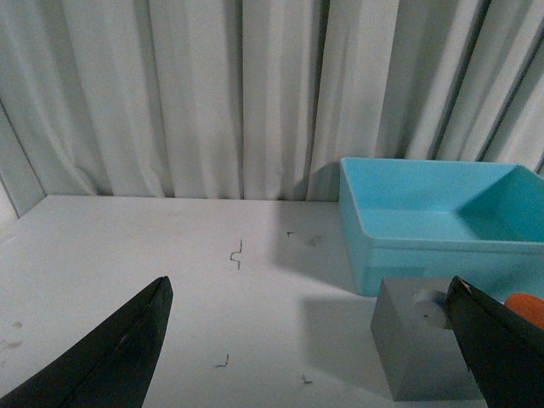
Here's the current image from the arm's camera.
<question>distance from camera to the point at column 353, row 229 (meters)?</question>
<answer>0.465</answer>
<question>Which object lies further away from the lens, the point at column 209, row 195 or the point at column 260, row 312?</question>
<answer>point at column 209, row 195</answer>
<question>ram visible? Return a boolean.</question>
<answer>false</answer>
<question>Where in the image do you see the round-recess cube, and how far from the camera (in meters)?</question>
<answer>column 417, row 349, 0.285 m</answer>
